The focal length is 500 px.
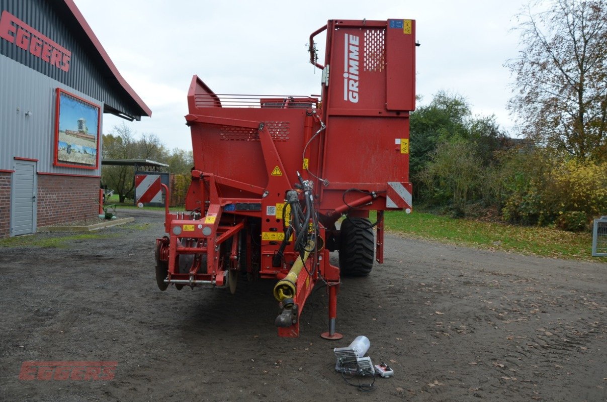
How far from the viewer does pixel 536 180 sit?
19.2m

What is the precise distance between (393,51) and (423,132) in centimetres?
3240

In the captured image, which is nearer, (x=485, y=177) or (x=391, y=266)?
(x=391, y=266)

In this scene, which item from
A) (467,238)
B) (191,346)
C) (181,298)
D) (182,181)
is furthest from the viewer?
(182,181)

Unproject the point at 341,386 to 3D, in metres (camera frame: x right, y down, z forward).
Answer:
(0.31, 1.49, 4.00)

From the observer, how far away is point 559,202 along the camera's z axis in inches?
685

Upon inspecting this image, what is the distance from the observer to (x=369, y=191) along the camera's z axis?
582 cm

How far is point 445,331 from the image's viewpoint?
5.61 meters

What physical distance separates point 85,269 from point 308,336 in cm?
512

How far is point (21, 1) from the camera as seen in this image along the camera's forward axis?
508 inches

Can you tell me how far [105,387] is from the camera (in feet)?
12.6

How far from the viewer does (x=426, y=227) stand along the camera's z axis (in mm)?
20438

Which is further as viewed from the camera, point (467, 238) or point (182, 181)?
point (182, 181)

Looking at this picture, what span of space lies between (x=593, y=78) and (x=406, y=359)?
56.4 ft

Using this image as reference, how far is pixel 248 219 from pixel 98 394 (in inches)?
108

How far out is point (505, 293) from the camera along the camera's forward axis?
304 inches

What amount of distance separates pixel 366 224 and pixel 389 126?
7.66ft

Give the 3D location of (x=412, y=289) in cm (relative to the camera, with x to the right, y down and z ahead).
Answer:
(171, 139, 779)

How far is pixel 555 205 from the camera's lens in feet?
57.7

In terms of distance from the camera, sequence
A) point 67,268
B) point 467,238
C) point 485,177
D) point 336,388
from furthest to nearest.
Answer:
point 485,177, point 467,238, point 67,268, point 336,388

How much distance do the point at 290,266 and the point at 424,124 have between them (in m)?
34.4

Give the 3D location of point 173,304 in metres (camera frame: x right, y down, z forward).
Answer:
(-1.70, 1.35, 6.50)

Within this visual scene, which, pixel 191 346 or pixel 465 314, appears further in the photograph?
pixel 465 314
